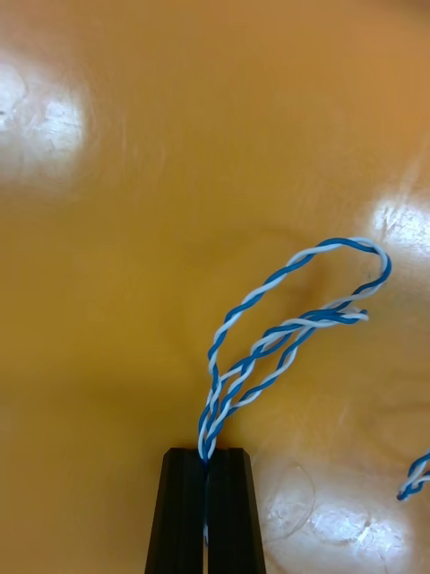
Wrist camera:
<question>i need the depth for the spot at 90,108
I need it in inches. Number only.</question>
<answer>3</answer>
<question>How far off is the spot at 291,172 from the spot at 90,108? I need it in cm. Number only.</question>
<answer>5</answer>
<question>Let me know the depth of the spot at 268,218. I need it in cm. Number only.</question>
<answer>9</answer>
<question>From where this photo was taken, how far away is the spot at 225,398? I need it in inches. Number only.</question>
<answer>4</answer>
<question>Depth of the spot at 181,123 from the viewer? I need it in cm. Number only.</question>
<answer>8</answer>
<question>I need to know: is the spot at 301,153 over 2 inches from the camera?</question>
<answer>yes</answer>
